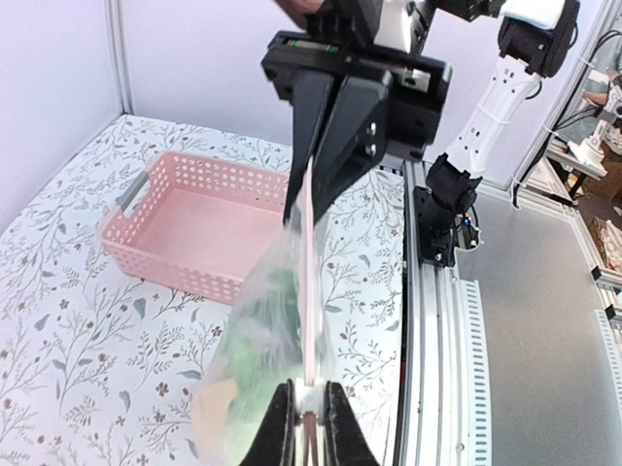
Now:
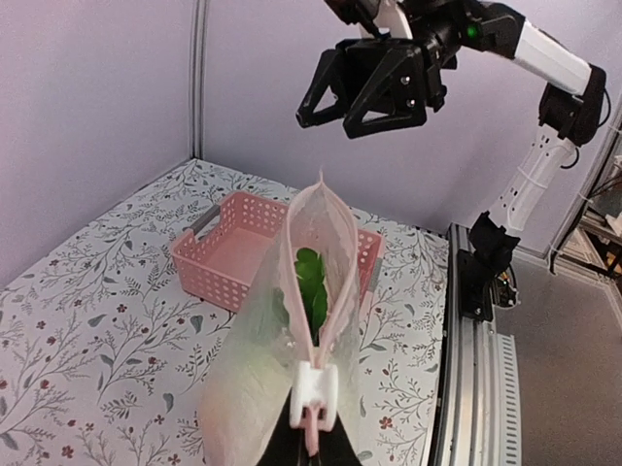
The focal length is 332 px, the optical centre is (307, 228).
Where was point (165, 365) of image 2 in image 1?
[116, 360]
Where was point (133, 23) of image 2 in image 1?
out of view
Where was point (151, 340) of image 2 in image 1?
[97, 335]
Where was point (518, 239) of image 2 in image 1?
[481, 178]
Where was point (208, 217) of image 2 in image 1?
[136, 188]
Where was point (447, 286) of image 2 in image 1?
[404, 230]
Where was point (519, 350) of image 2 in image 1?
[484, 296]
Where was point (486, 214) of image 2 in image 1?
[444, 156]
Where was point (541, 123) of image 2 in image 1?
[503, 54]
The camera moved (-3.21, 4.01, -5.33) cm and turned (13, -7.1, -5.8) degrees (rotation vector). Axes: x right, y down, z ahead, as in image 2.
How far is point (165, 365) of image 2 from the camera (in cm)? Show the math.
Match in image 1: (116, 360)
Lens distortion: too large to triangulate
Depth ≈ 38.8 cm
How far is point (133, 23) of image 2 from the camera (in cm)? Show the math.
Match in image 1: out of view, so can't triangulate
Depth ≈ 53.1 cm
